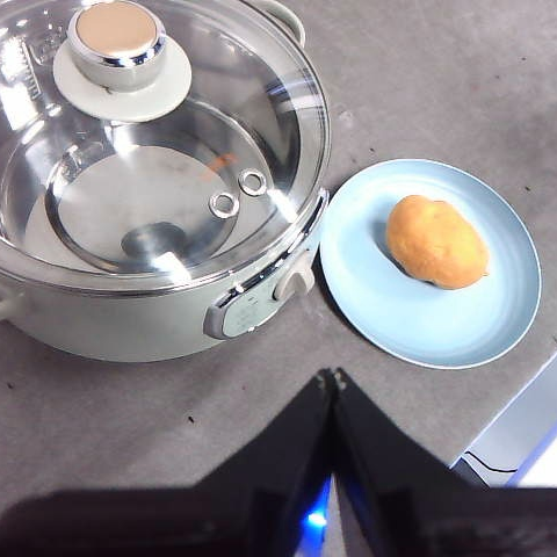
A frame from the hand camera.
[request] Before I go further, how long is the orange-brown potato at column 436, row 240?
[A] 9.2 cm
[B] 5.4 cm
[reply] [A]
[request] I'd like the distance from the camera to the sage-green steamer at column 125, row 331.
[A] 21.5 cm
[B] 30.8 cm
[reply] [B]
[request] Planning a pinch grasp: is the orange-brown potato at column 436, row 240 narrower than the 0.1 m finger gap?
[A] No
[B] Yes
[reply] [B]
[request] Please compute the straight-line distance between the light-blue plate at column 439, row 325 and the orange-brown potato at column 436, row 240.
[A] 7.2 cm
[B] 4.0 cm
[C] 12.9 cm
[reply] [A]
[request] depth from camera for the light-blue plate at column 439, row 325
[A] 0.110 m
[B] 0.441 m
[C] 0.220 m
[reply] [B]
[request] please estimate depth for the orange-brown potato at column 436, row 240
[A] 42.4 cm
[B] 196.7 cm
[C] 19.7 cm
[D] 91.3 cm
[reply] [A]
